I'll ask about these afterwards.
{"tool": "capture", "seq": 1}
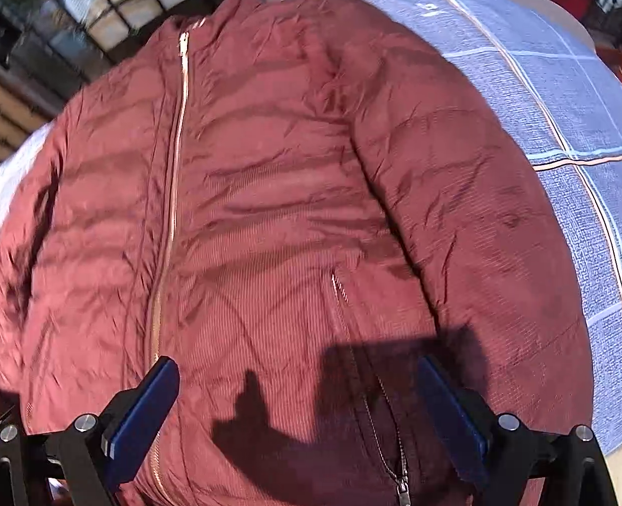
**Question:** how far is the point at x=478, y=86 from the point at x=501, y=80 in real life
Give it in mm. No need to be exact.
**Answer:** 38

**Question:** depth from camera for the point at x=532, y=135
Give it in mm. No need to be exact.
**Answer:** 250

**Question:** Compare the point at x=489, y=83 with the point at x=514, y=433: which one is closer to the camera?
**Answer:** point at x=514, y=433

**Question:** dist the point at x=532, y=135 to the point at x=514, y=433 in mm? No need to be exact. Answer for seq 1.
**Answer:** 311

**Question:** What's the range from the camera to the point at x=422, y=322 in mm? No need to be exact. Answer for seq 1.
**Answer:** 180

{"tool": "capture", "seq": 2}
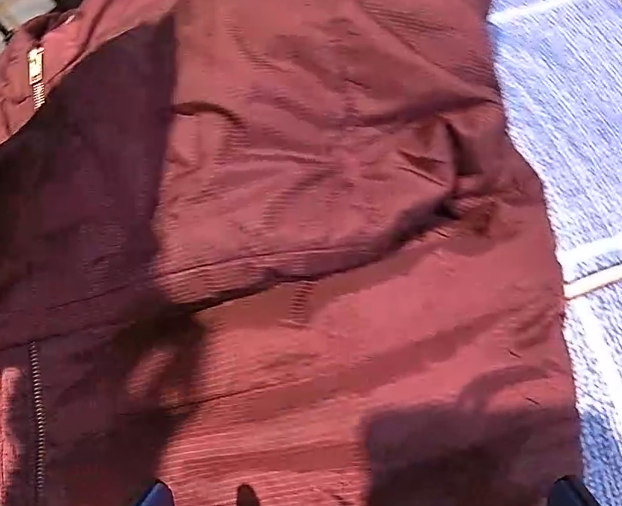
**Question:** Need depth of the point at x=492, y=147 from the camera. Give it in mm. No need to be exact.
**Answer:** 170

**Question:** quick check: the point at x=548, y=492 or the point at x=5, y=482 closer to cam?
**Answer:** point at x=548, y=492

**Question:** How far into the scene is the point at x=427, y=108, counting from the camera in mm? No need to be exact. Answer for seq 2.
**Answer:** 173

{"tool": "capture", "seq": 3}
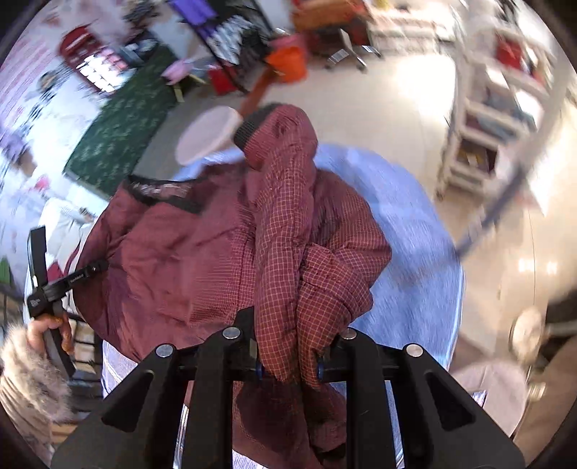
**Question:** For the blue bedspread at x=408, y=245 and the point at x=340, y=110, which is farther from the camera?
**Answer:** point at x=340, y=110

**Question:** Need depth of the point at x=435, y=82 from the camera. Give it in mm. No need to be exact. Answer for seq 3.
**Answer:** 1098

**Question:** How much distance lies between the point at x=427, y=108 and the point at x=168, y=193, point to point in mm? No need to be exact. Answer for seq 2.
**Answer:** 108

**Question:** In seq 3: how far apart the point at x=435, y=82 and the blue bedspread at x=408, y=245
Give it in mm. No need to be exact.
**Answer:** 1855

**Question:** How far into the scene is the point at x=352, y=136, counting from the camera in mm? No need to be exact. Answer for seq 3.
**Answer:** 1191

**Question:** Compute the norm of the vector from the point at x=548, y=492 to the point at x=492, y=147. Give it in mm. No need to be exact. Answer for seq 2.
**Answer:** 129

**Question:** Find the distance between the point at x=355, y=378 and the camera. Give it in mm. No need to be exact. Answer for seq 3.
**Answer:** 57

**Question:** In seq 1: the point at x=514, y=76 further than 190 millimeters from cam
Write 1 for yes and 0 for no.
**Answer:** 1

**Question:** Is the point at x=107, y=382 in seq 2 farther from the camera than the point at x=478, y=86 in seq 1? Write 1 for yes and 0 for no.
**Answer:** 0

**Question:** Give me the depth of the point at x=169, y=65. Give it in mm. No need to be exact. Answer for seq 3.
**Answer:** 1897

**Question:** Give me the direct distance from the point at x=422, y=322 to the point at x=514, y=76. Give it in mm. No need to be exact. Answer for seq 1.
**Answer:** 326

